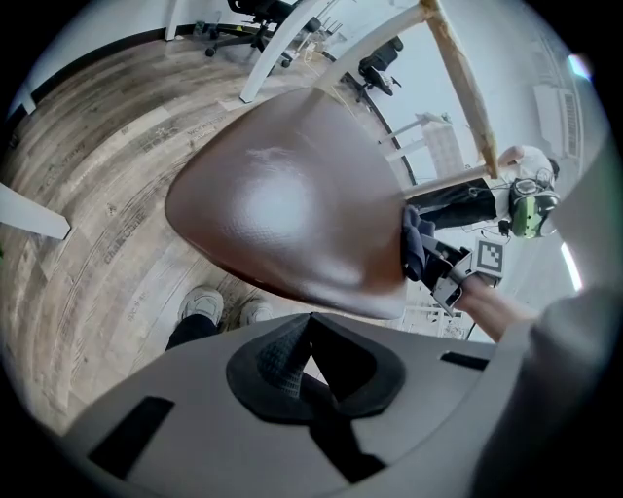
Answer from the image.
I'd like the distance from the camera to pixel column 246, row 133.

10.0 cm

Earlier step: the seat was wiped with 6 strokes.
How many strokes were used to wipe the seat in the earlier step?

6 strokes

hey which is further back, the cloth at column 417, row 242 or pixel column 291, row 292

The cloth at column 417, row 242

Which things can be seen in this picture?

A chair with a brown seat, a dark cloth, grippers, a black-and-white square marker, shoes, a person and a wheeled office chair are in view.

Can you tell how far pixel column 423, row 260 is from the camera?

25.3 cm

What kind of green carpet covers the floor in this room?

No carpet; it's wood-look plank flooring.

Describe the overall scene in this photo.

A fisheye view from a gripper shows a chair with a shiny brown seat and a pale wooden frame in a bright room with a wood-look floor. A hand-held gripper on the right holds a dark cloth against the seat. Another person and some dark office furniture can be seen in the background.

